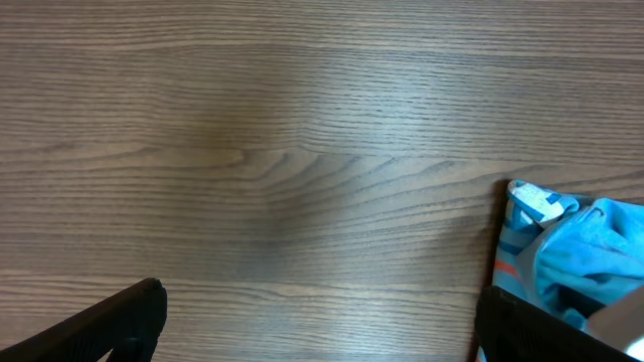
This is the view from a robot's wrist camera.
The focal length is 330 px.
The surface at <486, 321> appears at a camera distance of 90 mm.
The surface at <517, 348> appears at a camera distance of 77 mm.
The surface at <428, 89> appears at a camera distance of 280 mm.
